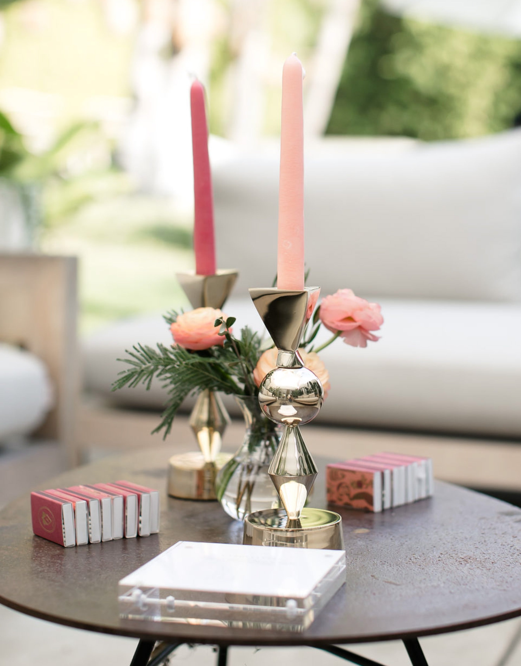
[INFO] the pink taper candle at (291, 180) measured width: 0.020 m
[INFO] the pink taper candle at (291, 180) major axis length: 0.215 m
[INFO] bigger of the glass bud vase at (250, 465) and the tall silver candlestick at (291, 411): the tall silver candlestick
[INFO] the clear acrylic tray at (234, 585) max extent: 0.192 m
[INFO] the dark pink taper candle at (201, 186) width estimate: 0.019 m
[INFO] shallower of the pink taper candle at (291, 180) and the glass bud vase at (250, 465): the pink taper candle
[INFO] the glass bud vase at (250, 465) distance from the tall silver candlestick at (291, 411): 0.166 m
